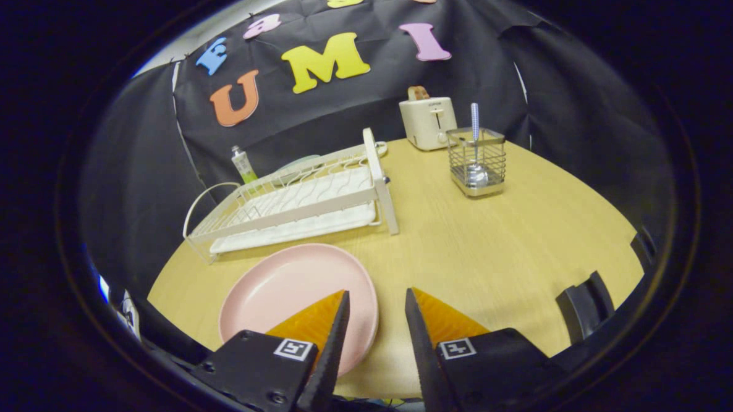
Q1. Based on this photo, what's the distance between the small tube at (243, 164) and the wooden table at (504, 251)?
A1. 30.6in

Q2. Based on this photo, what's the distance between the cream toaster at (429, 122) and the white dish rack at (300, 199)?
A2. 15.0in

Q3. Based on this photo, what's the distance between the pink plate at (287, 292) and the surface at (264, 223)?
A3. 4.2in

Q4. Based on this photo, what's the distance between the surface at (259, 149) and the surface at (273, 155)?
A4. 3.5in

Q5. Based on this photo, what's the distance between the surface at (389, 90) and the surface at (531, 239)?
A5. 30.2in

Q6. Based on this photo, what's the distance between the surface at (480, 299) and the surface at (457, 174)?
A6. 9.8in

